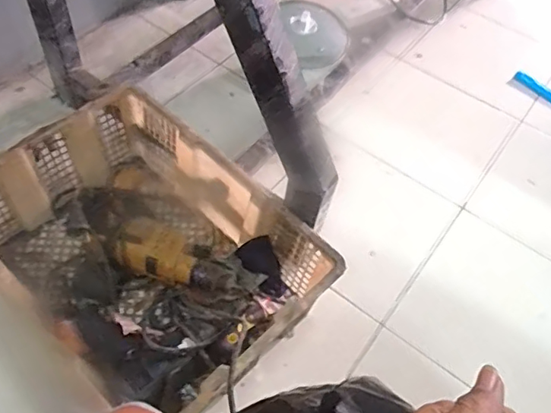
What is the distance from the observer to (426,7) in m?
1.13

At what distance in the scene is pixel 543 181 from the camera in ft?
3.35

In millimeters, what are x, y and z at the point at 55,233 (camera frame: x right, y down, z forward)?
(-373, 46, 863)

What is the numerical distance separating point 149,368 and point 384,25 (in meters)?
0.82

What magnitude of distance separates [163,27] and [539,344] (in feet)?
3.33

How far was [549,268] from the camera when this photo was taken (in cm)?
92.3

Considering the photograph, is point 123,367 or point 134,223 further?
point 134,223

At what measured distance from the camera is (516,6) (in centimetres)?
142.2

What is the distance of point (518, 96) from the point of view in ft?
3.75

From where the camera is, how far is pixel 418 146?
3.546ft

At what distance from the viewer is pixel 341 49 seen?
1.03 meters

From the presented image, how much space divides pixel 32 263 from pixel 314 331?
475mm

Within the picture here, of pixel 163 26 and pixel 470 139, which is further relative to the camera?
pixel 163 26

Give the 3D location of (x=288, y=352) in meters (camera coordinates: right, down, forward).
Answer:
(0.019, 0.222, 0.791)

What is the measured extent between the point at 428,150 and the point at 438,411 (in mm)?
829

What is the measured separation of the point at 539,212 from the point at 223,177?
0.60 m

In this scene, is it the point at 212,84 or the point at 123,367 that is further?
the point at 212,84

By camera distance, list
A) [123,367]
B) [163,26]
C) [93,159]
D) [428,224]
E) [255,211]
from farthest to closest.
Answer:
[163,26] → [428,224] → [93,159] → [255,211] → [123,367]

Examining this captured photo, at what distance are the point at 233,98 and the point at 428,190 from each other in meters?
0.44

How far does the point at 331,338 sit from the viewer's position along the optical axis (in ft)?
2.65

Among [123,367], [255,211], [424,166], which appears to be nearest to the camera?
[123,367]

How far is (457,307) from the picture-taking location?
85.3 cm

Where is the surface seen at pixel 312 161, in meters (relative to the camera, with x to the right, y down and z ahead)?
(0.049, -0.060, 0.687)
